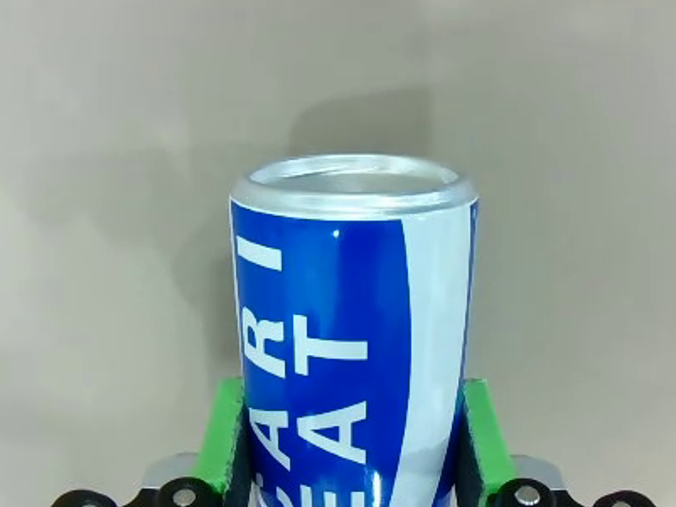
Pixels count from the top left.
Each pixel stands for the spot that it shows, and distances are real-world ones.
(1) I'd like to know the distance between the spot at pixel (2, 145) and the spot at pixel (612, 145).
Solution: 177 mm.
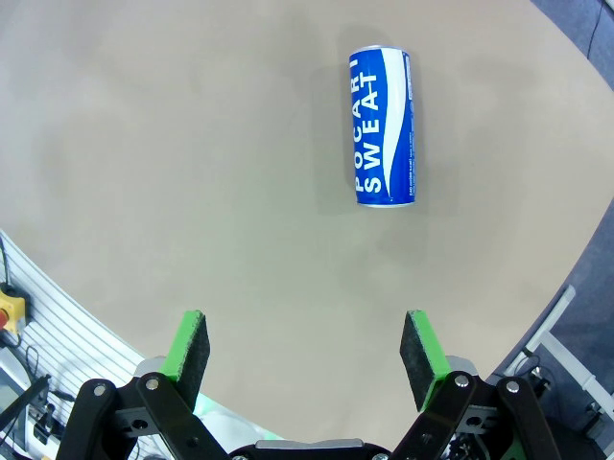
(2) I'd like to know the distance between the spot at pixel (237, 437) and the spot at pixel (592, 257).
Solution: 1471 mm.
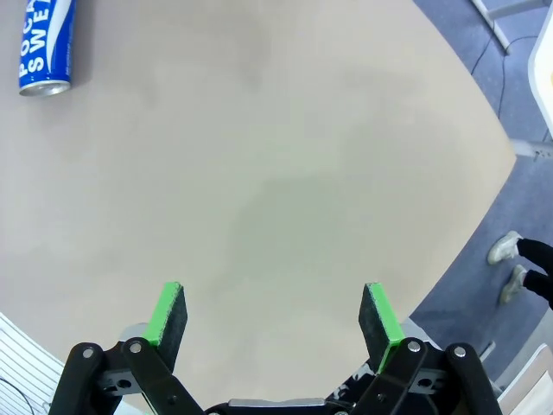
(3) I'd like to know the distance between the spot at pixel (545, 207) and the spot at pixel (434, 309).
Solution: 1111 mm.
